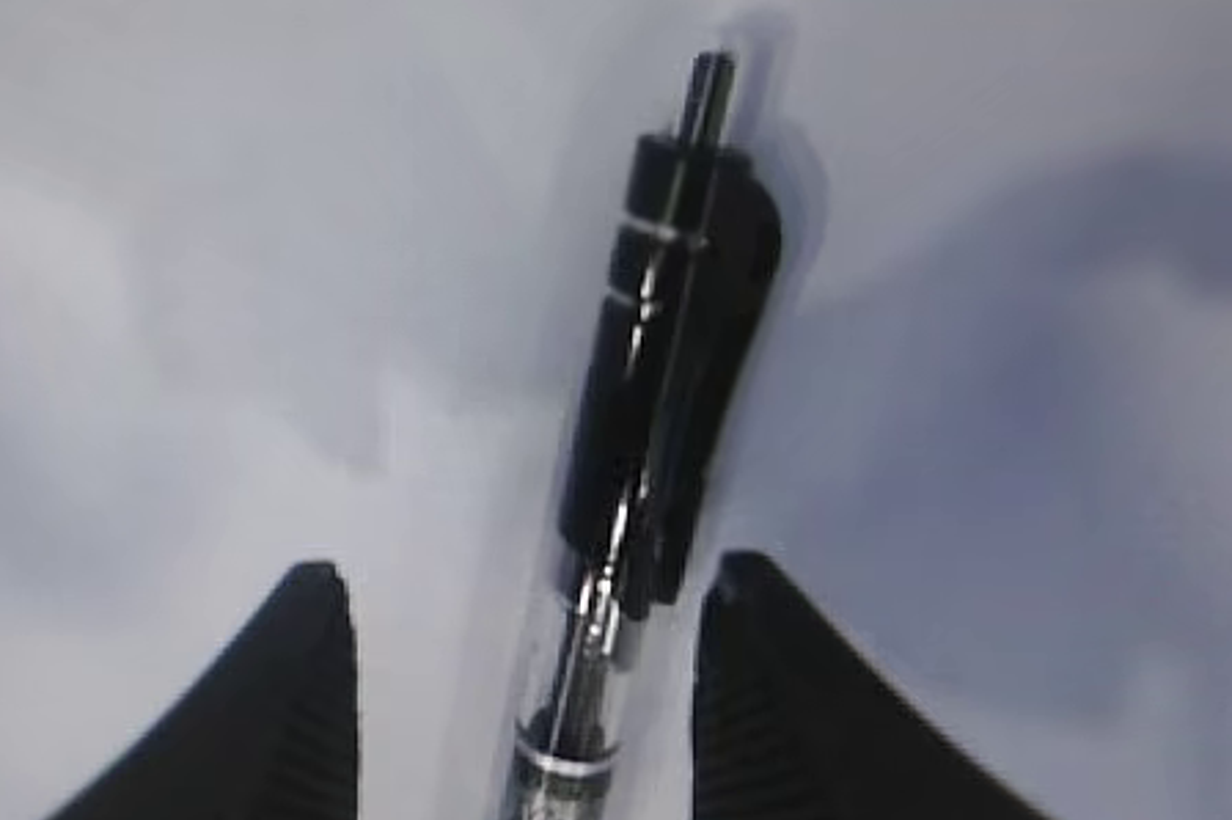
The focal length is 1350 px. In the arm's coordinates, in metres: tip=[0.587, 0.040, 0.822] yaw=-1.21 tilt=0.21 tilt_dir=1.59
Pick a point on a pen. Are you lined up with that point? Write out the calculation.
Pen: at (647, 480)
Where the gripper would land: (548, 492)
Offset right in the image: about 0.010 m
Offset up in the image: about 0.004 m
Image right, in the arm's axes = (cos(yaw), sin(yaw)) = (cos(-1.21), sin(-1.21)) = (0.353, -0.936)
Image up, in the arm's axes = (-sin(yaw), cos(yaw)) = (0.936, 0.353)
Move = offset right * image right + offset up * image up = 0.010 * (0.353, -0.936) + 0.004 * (0.936, 0.353) = (0.007, -0.008) m
New position = tip + move = (0.587, 0.040) + (0.007, -0.008) = (0.594, 0.032) m
Distance to move = sqrt(0.007^2 + (-0.008)^2) = 0.011 m
Lined up (within 0.02 m)? 0.011 < 0.02, so yes
